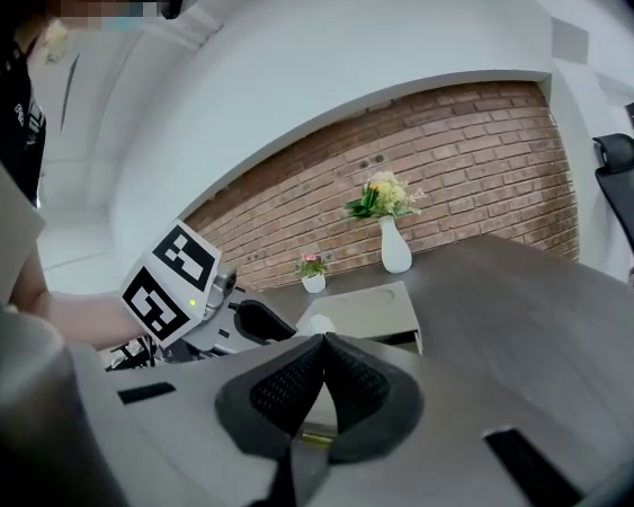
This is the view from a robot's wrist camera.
Is the spot at (x=193, y=181) less than 50 cm away from where the picture was taken?
[1] No
[2] Yes
Answer:
1
Is the spot at (x=417, y=178) less than 43 cm away from where the picture was taken?
[1] Yes
[2] No
Answer:
2
Is the spot at (x=320, y=178) less than 160 cm away from where the picture was taken?
[1] Yes
[2] No
Answer:
1
Is the spot at (x=265, y=221) less than 180 cm away from where the picture was taken?
[1] Yes
[2] No
Answer:
1
Is the spot at (x=214, y=152) less than 60 cm away from where the picture was taken?
[1] Yes
[2] No
Answer:
2
Is the spot at (x=472, y=237) less than 40 cm away from where the picture was taken?
[1] No
[2] Yes
Answer:
1
In this picture, how far from the camera is the spot at (x=355, y=352)?
[1] 12 cm
[2] 8 cm
Answer:
2
Compute the norm of the vector from the spot at (x=417, y=178) to the spot at (x=193, y=181).
[1] 189 cm
[2] 294 cm
[3] 122 cm
Answer:
3
